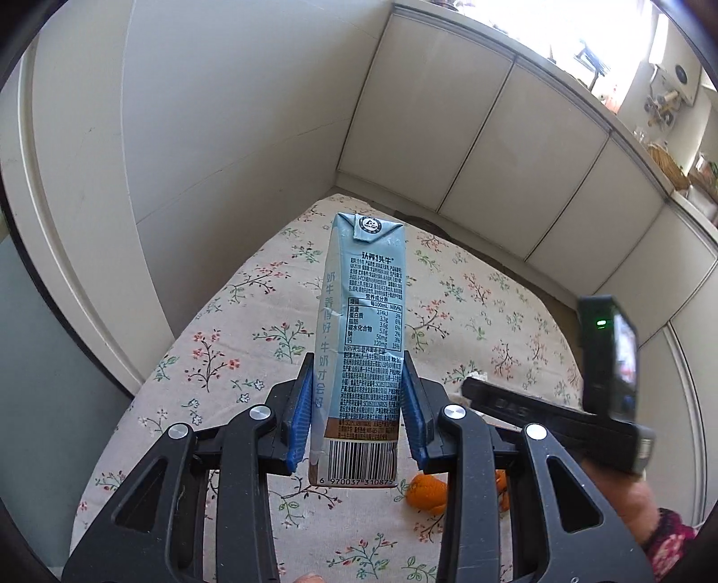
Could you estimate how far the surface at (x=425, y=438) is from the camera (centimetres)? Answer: Close to 6.9 centimetres.
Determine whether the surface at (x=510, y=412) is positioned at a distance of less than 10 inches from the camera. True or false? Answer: True.
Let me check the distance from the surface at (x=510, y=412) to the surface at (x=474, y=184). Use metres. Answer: Roughly 0.858 metres.
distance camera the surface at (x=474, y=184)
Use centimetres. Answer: I'd say 82.3 centimetres.
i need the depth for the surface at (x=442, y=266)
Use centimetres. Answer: Roughly 39.3 centimetres.
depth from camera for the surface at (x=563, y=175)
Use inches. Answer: 26.4 inches or so.
